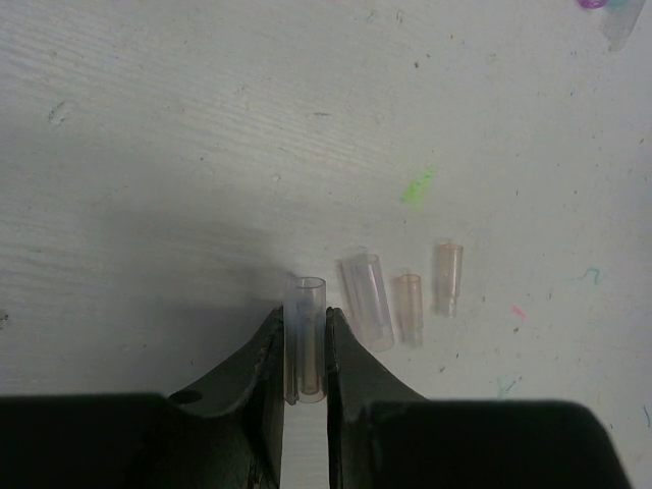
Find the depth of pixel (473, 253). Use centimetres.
18.7 cm.
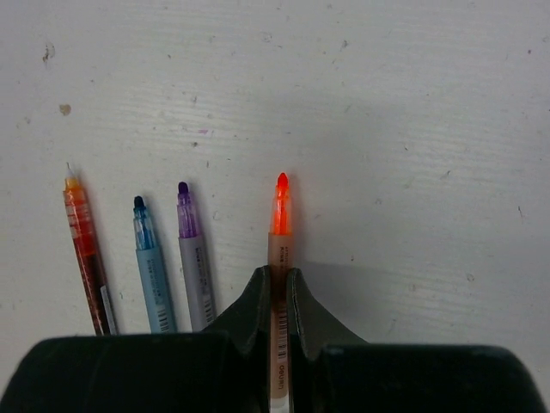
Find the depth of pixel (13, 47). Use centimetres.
16.6 cm.
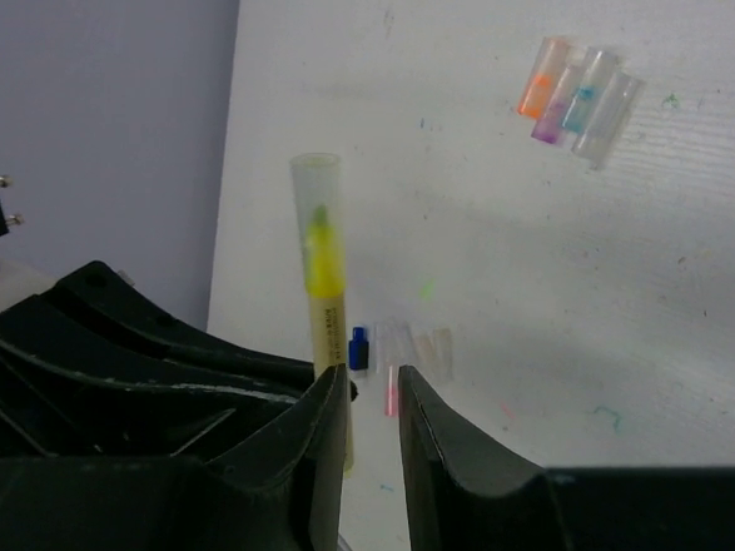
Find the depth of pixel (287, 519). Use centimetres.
6.2 cm.
